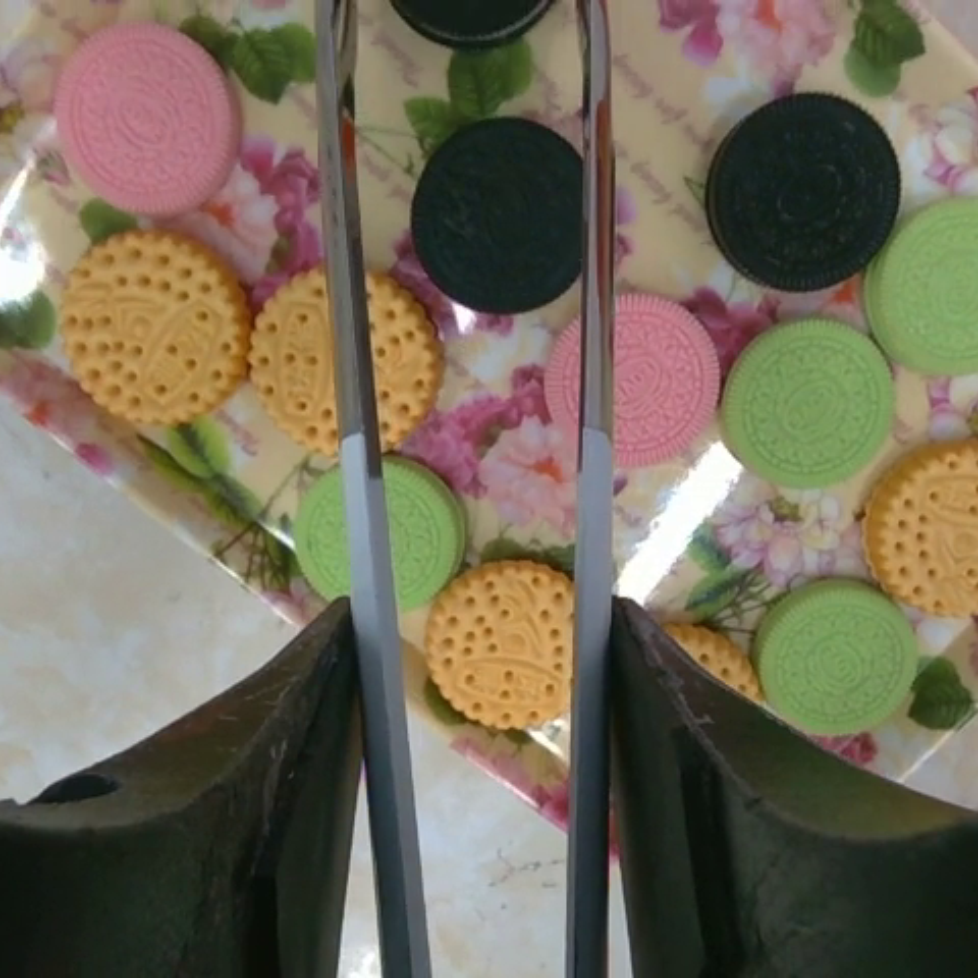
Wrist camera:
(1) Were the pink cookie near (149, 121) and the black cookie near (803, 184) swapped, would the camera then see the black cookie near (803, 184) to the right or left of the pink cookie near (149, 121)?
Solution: left
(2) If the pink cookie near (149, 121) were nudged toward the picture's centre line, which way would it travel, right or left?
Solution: right
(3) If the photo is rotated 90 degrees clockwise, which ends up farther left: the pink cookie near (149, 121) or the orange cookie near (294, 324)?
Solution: the orange cookie
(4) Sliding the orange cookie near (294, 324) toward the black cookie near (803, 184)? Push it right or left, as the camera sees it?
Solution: right
